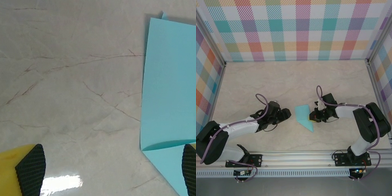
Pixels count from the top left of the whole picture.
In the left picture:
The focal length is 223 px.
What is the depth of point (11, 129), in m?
0.112
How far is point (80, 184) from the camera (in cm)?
13.8
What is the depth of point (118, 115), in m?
0.155
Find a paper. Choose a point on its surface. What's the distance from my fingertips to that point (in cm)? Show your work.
Where the fingertips would meet: pixel (113, 155), depth ≈ 9.3 cm
Paper: pixel (183, 81), depth ≈ 19.2 cm
Ahead = object depth - fingertip depth = 19.2 - 9.3 = 9.9 cm
Right of the fingertips ≈ 6.1 cm
Down from the fingertips ≈ -2.6 cm
Straight-line distance = √(ahead² + right² + down²) = √(9.9² + 6.1² + (-2.6)²) = 11.9 cm
